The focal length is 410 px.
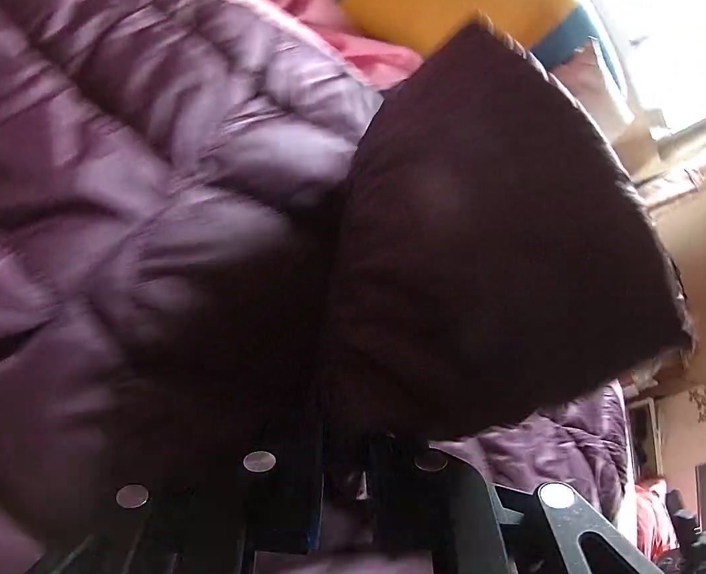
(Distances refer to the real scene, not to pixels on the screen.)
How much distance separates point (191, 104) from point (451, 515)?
0.15 meters

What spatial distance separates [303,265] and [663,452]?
3.28 m

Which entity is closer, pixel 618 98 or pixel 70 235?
pixel 70 235

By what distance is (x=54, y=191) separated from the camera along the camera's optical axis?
86 millimetres

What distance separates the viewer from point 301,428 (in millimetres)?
92

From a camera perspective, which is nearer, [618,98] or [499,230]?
[499,230]

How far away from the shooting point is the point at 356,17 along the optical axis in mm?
746

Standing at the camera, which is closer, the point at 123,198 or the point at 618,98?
the point at 123,198

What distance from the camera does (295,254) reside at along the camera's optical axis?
148 mm

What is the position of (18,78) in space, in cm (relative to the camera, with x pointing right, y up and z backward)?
(-10.5, 6.6, -8.4)

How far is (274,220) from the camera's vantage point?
0.15 m

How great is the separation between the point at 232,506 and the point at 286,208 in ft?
0.37

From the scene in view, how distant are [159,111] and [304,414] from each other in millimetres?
110

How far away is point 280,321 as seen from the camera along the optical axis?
5.24 inches

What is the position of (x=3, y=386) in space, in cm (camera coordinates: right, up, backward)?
(-7.8, -2.2, -6.5)

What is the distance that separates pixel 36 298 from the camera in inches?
3.01

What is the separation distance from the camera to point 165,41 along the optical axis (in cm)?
12.9

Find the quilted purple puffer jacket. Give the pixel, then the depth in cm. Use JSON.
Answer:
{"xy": [44, 209], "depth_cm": 8.3}
